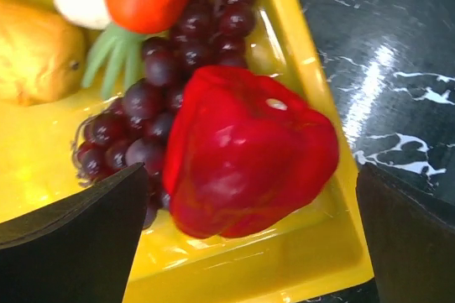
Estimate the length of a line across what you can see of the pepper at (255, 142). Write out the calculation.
True size ≈ 8.2 cm
Edge pixels: (224, 237), (276, 81)
Apparent size = √((276 − 224)² + (237 − 81)²) = 164 px
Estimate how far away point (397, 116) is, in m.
0.243
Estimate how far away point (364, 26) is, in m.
0.235
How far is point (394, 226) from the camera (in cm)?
10.8
